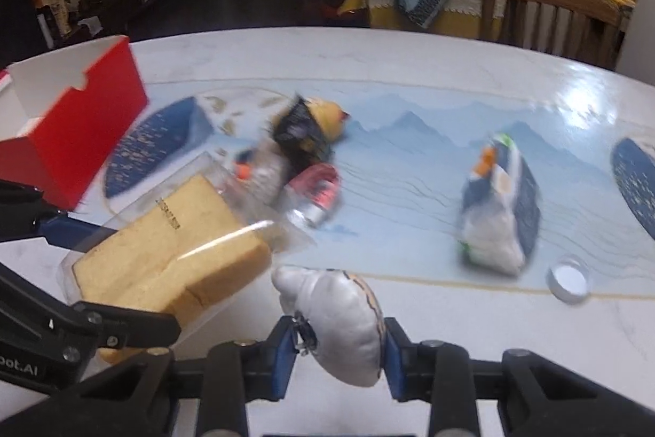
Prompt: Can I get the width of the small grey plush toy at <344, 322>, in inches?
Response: ~0.9 in.

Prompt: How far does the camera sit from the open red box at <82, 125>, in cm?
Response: ~36.2 cm.

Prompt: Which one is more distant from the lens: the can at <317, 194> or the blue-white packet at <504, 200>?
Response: The can.

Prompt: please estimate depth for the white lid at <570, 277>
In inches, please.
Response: ~11.5 in.

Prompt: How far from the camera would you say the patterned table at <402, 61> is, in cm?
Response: ~52.7 cm.

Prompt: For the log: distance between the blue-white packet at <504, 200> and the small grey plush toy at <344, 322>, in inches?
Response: ~7.1 in.

